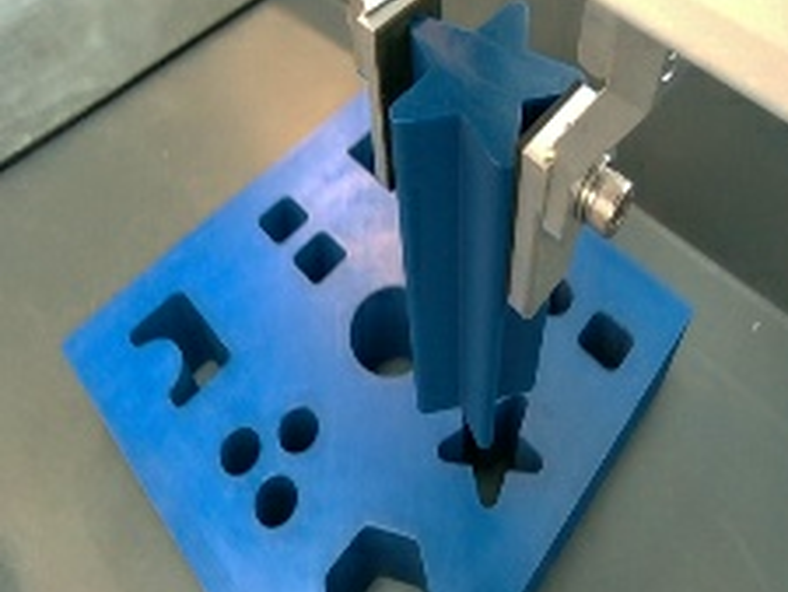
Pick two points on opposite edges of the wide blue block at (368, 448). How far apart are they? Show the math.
Real size ~ 24.1 cm
Endpoints: (119, 297), (550, 559)
Size in pixels = sqrt((550 - 119)**2 + (559 - 297)**2) = 504 px
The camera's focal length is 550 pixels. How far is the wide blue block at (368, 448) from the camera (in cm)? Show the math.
Depth = focal length * real size / size in pixels = 550 * 24.1 / 504 = 26.3 cm
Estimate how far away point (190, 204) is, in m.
0.396
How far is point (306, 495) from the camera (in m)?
0.238
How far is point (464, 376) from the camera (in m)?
0.170
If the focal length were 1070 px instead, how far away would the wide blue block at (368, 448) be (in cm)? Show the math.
Depth = focal length * real size / size in pixels = 1070 * 24.1 / 504 = 51.2 cm
